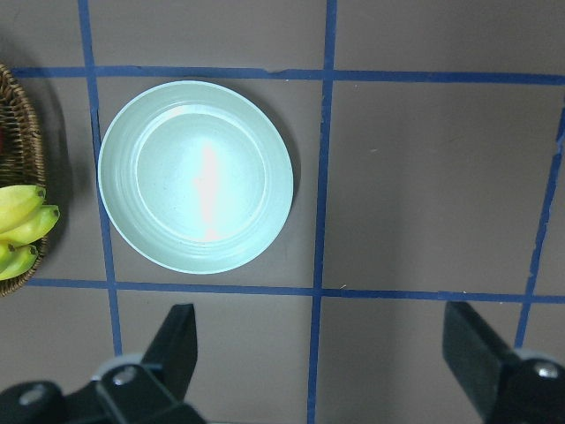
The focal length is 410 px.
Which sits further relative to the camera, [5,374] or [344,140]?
[5,374]

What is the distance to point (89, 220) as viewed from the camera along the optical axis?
45.6 centimetres

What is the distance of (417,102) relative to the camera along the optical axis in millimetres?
411

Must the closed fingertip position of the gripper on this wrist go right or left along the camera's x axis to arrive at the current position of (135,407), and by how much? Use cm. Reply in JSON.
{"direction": "left", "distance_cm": 4.3}

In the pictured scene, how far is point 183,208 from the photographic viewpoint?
0.44 m

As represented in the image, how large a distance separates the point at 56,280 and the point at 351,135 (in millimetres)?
374

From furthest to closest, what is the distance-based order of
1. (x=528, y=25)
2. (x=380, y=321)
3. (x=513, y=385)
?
(x=380, y=321), (x=528, y=25), (x=513, y=385)

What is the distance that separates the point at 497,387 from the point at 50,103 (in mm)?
462

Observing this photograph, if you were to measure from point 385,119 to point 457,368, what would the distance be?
321mm

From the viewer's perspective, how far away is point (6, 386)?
522 millimetres

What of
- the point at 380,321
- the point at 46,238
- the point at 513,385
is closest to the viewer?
the point at 513,385

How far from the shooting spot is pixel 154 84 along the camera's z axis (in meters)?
0.41

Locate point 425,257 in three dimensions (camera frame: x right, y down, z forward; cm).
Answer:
(15.0, 5.1, 45.5)

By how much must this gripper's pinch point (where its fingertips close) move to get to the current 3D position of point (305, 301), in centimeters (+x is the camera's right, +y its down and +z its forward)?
(0.7, 6.6, 31.5)

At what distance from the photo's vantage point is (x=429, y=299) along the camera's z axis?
468 mm

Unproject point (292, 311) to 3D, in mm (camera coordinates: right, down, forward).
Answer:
(4, 116, 478)

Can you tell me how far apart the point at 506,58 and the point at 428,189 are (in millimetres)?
144

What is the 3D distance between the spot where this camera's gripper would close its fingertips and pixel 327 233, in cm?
29.4

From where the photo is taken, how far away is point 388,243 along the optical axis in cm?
45.2

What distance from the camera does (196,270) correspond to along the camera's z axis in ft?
1.45

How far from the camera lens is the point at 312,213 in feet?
1.46

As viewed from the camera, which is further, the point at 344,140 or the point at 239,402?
the point at 239,402

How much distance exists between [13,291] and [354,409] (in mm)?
417

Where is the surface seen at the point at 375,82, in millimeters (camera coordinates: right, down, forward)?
(85, -126, 407)

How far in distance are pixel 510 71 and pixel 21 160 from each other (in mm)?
502

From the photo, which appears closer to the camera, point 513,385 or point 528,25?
point 513,385

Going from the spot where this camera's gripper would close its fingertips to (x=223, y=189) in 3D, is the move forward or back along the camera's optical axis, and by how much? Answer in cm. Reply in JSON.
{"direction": "forward", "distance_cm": 27.5}
